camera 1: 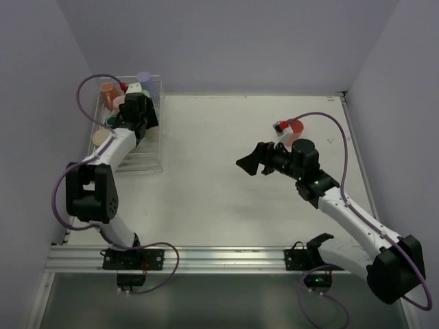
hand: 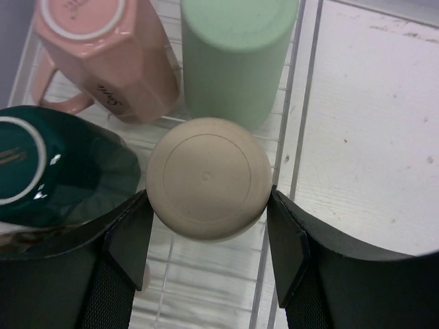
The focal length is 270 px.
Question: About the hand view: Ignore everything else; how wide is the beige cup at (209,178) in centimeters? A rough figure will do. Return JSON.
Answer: {"estimate_cm": 6}

